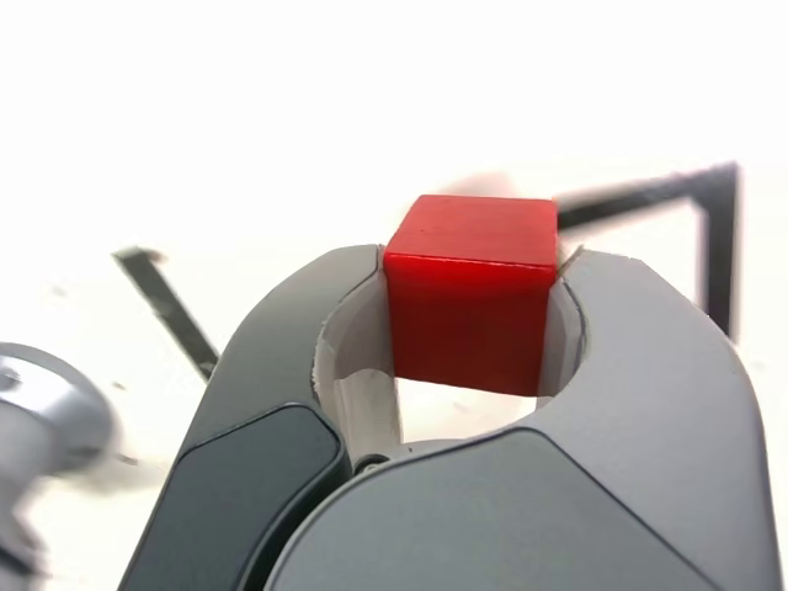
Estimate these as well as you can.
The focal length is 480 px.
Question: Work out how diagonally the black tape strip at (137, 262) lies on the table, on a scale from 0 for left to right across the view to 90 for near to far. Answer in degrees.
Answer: 70

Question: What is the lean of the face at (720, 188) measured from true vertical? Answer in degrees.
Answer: 89

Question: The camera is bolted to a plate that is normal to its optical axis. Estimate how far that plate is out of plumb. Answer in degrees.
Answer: 57

